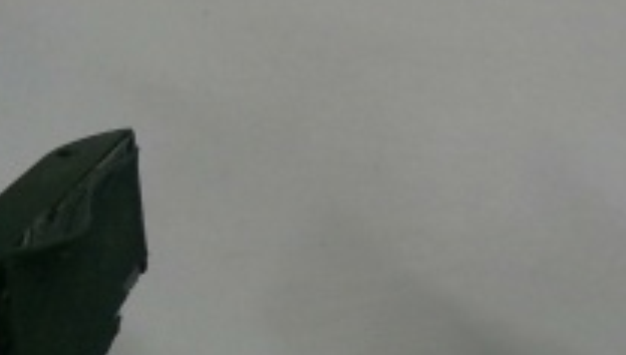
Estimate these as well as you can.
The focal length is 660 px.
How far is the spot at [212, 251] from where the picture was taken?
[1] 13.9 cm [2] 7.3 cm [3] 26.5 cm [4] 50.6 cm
[1] 13.9 cm

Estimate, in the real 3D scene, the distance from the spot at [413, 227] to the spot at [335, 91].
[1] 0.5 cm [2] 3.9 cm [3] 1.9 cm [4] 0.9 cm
[2] 3.9 cm

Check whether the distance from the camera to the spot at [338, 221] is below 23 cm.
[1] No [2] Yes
[2] Yes

